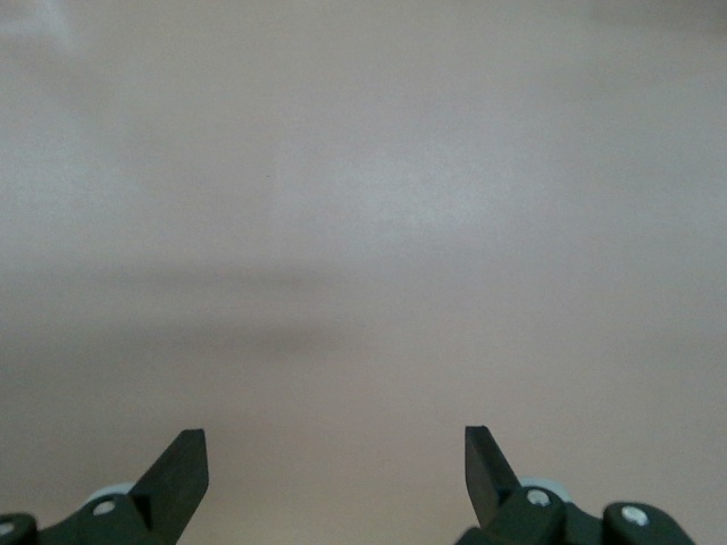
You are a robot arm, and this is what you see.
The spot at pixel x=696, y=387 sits 67.1 cm from the camera.
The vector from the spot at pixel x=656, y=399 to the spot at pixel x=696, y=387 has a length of 6.6 cm.
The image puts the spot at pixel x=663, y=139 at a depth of 63.0 cm.
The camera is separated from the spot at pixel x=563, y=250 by 64.2 cm.
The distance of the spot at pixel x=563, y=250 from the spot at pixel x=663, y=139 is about 21.4 cm.
